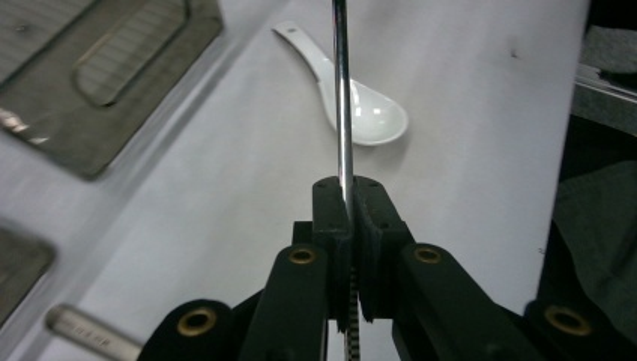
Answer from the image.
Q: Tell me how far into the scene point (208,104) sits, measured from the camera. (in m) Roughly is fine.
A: 0.22 m
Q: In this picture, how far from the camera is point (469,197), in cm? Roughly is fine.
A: 20 cm
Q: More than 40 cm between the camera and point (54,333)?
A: No
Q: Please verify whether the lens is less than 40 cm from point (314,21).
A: Yes
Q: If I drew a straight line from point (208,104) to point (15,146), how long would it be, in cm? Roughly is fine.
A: 12 cm
